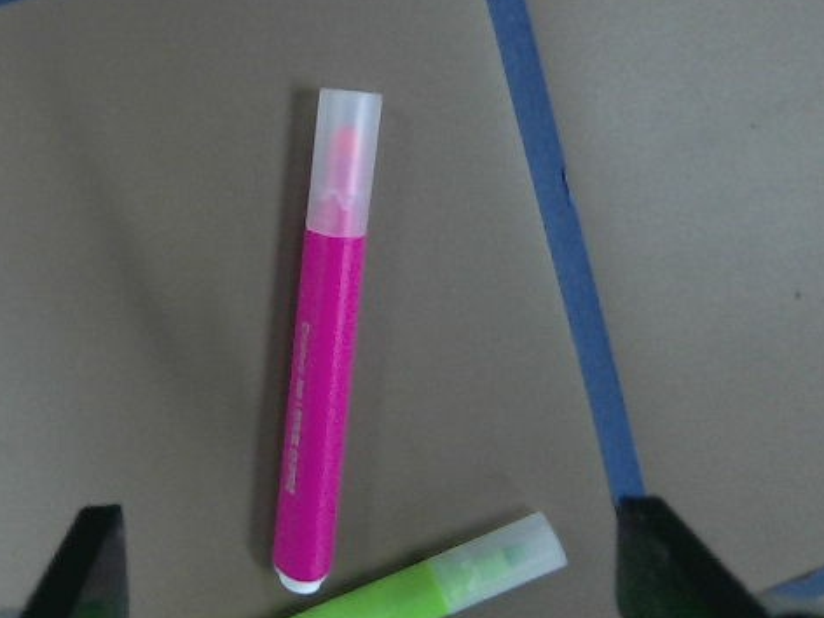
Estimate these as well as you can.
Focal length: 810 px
Input: Distance the end effector must still advance to come level with the pink pen at pixel [346, 131] in cm? A rough figure will do. Tell me briefly.
Output: About 4 cm along the axis.
Input: For alignment with the pink pen at pixel [346, 131], how should the TCP move across and up or down in its own frame in cm? A rough figure will do. Tell me briefly.
Output: About 0 cm to the left and 8 cm up.
